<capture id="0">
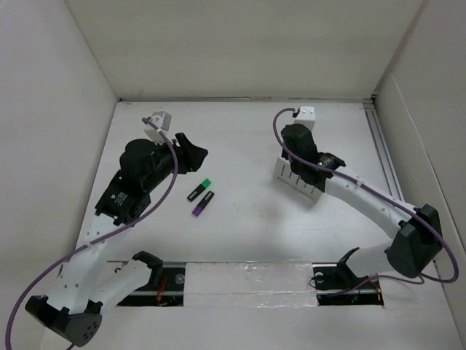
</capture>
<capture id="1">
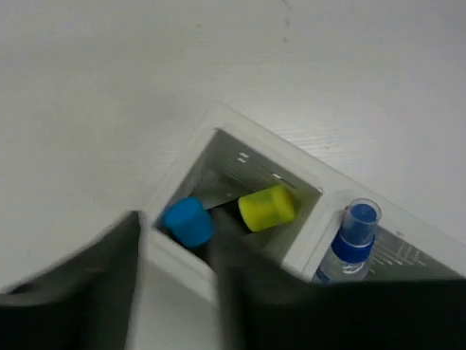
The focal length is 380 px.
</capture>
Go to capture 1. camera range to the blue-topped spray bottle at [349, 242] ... 216mm.
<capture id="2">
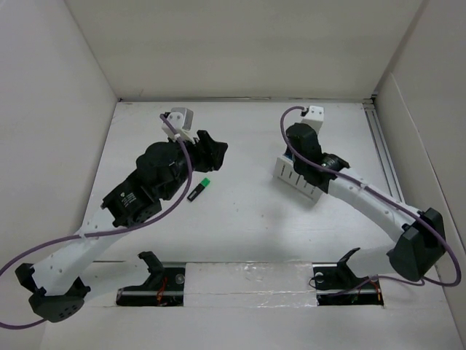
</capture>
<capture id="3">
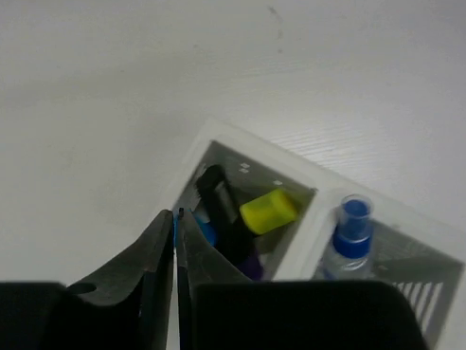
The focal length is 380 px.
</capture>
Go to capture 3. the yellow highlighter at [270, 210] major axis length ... 36mm.
